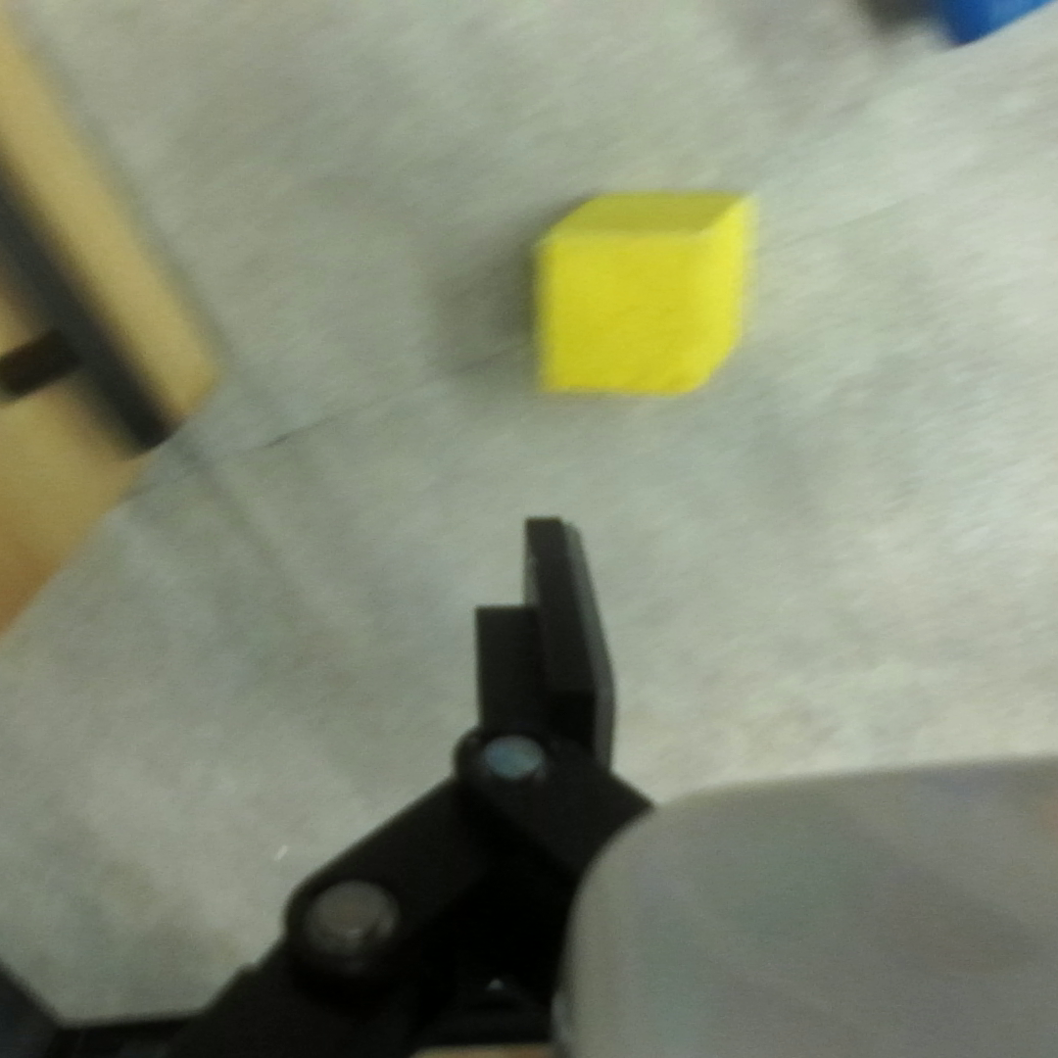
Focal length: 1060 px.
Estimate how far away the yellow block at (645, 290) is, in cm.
25.2
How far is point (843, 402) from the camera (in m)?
0.282
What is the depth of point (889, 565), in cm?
31.0
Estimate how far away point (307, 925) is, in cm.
9.4
